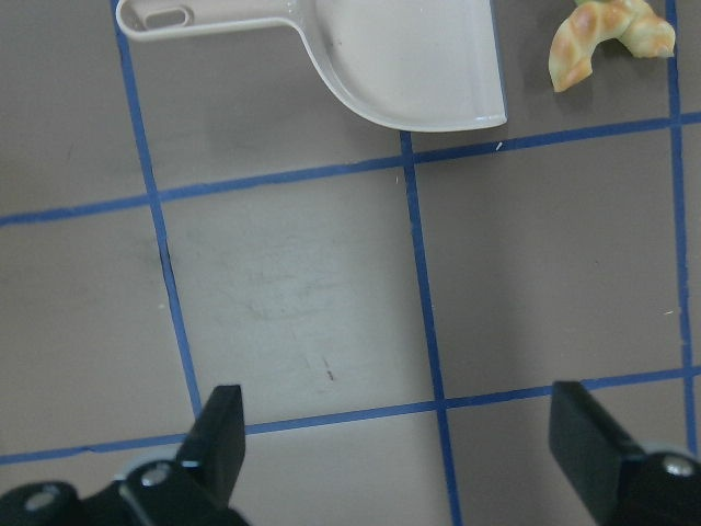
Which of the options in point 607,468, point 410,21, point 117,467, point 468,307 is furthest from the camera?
point 117,467

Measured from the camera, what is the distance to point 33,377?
504 mm

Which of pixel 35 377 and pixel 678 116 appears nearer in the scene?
pixel 678 116

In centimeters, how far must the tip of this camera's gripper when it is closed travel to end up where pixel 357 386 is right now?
34.8

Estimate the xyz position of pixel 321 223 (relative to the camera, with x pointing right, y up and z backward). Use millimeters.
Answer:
(-35, 36, -473)

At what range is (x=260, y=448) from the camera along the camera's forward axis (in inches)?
20.12

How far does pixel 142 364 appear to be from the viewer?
1.637 feet

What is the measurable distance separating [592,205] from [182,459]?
1.465ft

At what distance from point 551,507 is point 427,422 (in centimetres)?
15.6

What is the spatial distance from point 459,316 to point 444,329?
0.75 inches

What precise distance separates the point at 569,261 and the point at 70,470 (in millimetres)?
536

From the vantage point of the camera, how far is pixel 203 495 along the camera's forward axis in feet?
0.28

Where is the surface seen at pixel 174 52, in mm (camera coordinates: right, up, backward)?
(-163, 186, -452)

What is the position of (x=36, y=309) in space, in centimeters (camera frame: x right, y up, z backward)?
(-31.2, -4.6, -49.3)

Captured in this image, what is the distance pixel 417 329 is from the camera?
0.49 m

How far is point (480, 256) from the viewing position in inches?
18.69

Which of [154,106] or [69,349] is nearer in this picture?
[154,106]

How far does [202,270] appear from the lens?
1.583 ft

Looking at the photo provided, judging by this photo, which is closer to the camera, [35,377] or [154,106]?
[154,106]

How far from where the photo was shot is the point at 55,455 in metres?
0.52

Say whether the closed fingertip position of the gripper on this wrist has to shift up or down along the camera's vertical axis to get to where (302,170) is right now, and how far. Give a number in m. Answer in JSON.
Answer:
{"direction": "up", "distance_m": 0.122}

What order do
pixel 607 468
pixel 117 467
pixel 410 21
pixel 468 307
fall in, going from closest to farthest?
pixel 607 468 → pixel 410 21 → pixel 468 307 → pixel 117 467

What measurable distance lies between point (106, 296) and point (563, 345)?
0.44 metres

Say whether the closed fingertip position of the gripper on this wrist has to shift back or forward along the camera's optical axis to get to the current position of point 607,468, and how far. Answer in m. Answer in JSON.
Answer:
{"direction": "back", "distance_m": 0.047}

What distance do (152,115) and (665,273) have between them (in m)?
0.49

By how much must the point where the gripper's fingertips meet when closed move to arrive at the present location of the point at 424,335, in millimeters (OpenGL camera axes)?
(50, -32, -329)

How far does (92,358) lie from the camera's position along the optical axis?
0.50m
